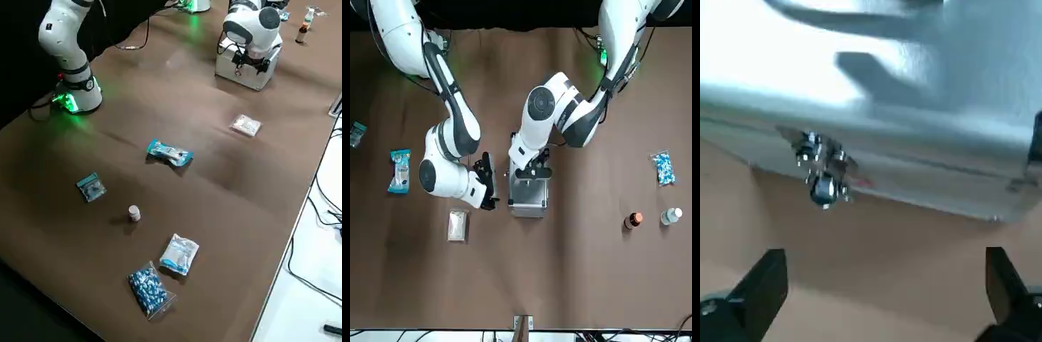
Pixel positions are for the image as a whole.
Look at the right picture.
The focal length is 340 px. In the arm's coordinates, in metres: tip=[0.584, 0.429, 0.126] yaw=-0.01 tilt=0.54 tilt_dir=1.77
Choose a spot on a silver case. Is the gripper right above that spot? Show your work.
Silver case: pixel (758, 26)
Where the gripper would land: (916, 264)
Gap right in the picture ≈ -0.063 m
Gap up in the picture ≈ 0.104 m
Picture right, in the arm's axes = (cos(yaw), sin(yaw)) = (cos(-0.01), sin(-0.01)) = (1.000, -0.010)
Picture up, in the arm's axes = (-sin(yaw), cos(yaw)) = (0.010, 1.000)
Move = gap right × picture right + gap up × picture up = -0.063 × (1.000, -0.010) + 0.104 × (0.010, 1.000) = (-0.062, 0.105) m
New position = tip + move = (0.584, 0.429) + (-0.062, 0.105) = (0.522, 0.534) m
Length of the move = √((-0.062)² + 0.105²) = 0.122 m
Lined up (within 0.02 m)? 0.122 ≥ 0.02, so no
